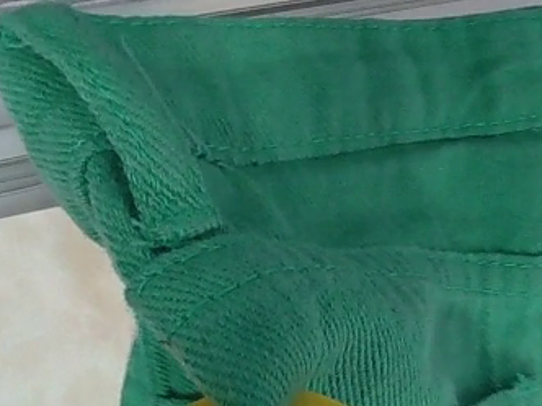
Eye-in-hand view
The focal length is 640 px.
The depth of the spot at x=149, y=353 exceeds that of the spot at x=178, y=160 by 6 cm.
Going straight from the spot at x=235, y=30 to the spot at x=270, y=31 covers 1 cm.
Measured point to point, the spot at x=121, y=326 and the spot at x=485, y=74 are 13 cm apart.
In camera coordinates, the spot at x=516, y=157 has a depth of 20 cm.
